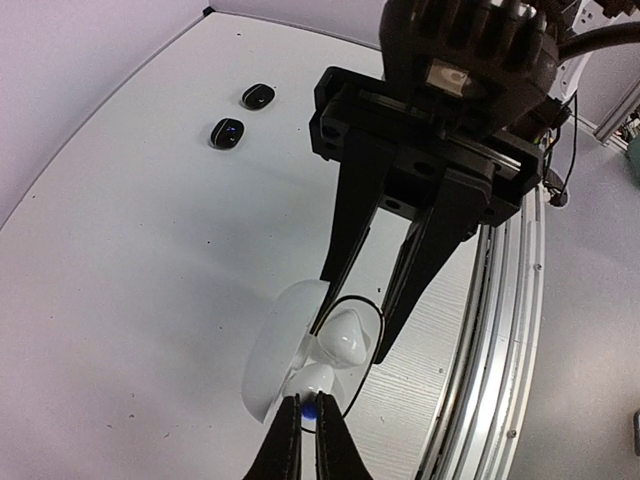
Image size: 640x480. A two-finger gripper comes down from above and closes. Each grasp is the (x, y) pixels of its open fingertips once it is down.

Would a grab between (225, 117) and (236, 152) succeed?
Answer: Yes

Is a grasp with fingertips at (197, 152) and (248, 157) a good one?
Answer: No

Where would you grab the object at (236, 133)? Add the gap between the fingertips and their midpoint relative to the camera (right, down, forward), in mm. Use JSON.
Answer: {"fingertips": [[205, 141], [251, 131]], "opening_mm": 73, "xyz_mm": [-129, -152, 508]}

